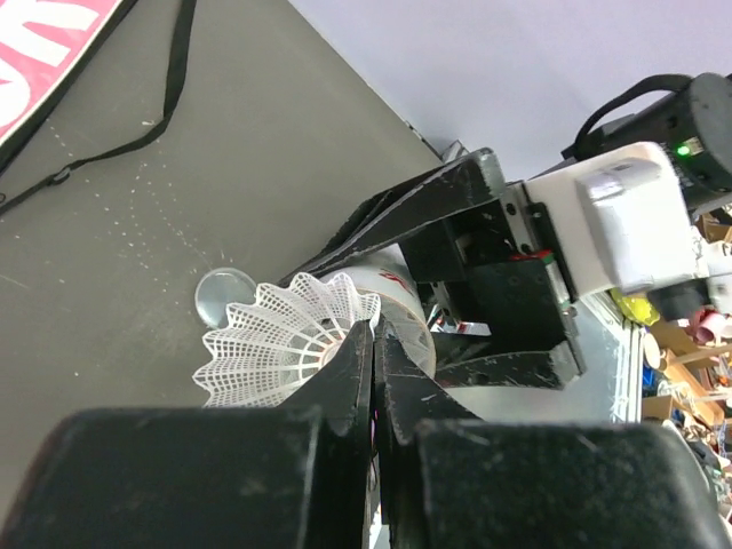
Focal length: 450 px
Relative to the camera, the spot at pixel column 76, row 309 sits at a depth of 36.8 centimetres.
Of the pair the spot at pixel column 64, row 130 and the spot at pixel column 707, row 120, the one farther out is the spot at pixel column 64, row 130.
Between the spot at pixel column 525, row 78 and the spot at pixel column 182, row 479, the more distant from the lens is the spot at pixel column 525, row 78.
The spot at pixel column 61, row 161 appears at a camera distance of 39.6 centimetres.
In this image, the depth of the spot at pixel column 324, row 79 is roughly 63.9 centimetres.
The spot at pixel column 525, row 78 and the spot at pixel column 76, row 309 sit about 64.0 centimetres from each other.
